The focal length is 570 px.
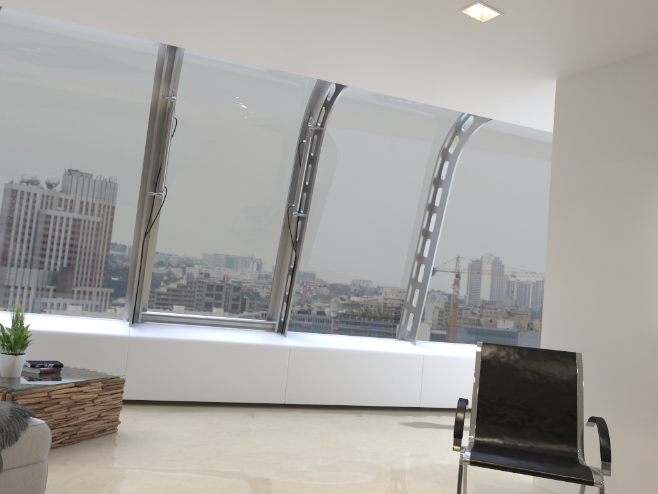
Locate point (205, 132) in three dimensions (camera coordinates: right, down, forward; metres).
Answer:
(-1.20, -1.11, 5.54)

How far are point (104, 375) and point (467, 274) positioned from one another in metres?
4.28

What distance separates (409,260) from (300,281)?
1.30m

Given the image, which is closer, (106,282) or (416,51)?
(416,51)

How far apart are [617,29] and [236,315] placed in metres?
4.30

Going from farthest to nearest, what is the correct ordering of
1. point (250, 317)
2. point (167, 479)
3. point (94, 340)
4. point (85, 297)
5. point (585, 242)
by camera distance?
point (250, 317) > point (85, 297) > point (94, 340) > point (585, 242) > point (167, 479)

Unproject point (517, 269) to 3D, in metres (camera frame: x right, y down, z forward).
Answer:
(2.34, 0.28, 7.06)

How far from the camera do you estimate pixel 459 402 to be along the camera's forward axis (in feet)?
10.3

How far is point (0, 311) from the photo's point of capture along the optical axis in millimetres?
5351

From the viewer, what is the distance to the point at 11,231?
5.22 m

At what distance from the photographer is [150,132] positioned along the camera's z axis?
17.6 feet

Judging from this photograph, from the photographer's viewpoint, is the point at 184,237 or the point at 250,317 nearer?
the point at 184,237

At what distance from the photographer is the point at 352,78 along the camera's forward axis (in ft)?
15.0

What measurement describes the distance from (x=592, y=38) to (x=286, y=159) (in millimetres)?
3123

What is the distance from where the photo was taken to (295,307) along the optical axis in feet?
20.5

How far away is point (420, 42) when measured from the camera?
3829 millimetres

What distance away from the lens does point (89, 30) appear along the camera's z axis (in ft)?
15.6

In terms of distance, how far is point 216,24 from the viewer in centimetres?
384

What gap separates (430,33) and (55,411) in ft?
11.3

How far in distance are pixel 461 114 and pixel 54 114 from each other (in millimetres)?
3950

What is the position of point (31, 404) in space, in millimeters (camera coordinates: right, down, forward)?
(-1858, 980, 3555)

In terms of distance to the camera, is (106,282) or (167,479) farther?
(106,282)

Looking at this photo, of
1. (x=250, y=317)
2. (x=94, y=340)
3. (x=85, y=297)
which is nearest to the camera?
(x=94, y=340)
